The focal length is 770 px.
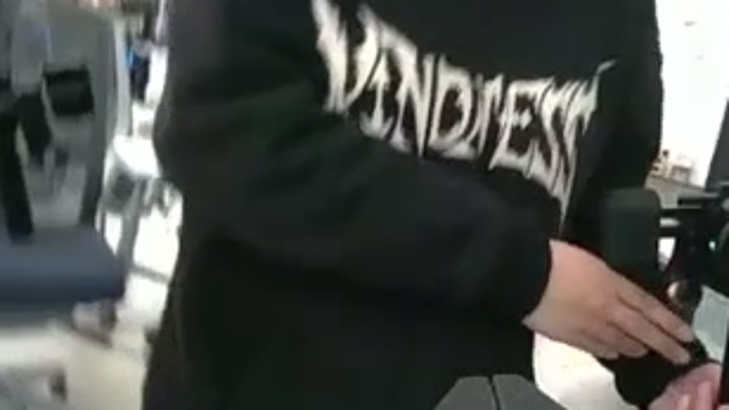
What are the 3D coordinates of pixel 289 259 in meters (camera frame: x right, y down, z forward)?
(-0.047, 0.036, 0.496)

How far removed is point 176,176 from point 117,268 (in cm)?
142.5

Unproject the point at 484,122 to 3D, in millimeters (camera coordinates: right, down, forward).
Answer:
(85, -58, 542)

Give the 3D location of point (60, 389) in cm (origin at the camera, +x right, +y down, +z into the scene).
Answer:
(-88.5, 54.3, 227.0)

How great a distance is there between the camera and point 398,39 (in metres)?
0.526

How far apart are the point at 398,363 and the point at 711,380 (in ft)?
0.689

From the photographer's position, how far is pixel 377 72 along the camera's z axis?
52.4cm

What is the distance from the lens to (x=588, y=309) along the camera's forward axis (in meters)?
0.496

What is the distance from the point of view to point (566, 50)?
55.9 centimetres

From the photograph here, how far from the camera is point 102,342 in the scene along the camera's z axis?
2689 millimetres

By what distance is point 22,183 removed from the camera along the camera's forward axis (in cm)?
82.8

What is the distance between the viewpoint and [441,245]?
1.589 ft

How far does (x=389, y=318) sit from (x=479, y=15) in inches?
8.58

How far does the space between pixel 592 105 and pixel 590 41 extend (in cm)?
4.6

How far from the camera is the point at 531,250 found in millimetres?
491

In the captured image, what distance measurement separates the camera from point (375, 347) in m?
0.516

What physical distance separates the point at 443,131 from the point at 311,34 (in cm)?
10.9

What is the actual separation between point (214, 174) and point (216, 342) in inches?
4.78

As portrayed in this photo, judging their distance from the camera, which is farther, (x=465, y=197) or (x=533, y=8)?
(x=533, y=8)
